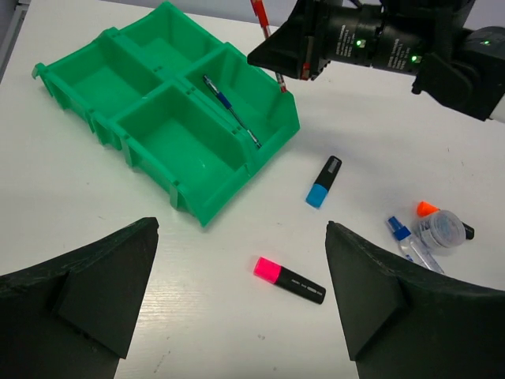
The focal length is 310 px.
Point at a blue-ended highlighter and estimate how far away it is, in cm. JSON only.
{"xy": [323, 183], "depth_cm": 50.6}
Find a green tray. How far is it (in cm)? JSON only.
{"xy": [134, 83], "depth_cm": 50.5}
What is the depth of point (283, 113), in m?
0.516
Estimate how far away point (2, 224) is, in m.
0.393
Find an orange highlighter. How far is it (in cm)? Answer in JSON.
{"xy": [424, 208], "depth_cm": 53.0}
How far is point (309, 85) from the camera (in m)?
0.617
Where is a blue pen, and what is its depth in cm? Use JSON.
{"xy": [218, 94], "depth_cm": 50.5}
